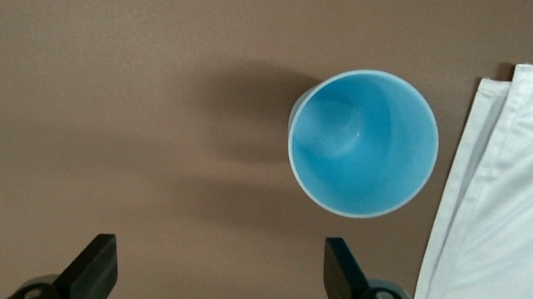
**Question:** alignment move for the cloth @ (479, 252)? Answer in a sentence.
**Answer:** Correction is 7.6 inches right and 2.0 inches down.

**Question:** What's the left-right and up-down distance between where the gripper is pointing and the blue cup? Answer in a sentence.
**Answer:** That's 3.9 inches right and 1.8 inches up.

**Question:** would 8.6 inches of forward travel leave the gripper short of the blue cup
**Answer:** No

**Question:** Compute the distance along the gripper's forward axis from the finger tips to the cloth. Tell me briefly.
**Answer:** Something like 4.1 inches.

